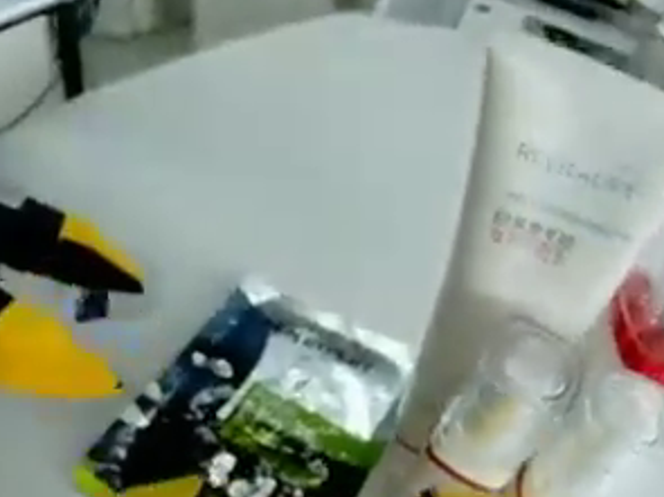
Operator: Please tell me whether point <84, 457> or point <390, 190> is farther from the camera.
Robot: Point <390, 190>.
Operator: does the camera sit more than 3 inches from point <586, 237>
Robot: Yep.
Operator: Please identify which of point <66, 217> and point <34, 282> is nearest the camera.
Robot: Point <66, 217>.
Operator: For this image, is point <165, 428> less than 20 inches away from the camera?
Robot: Yep.
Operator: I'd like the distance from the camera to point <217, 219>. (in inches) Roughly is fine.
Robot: About 13 inches.
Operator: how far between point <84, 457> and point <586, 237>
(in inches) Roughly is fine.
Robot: About 9 inches.
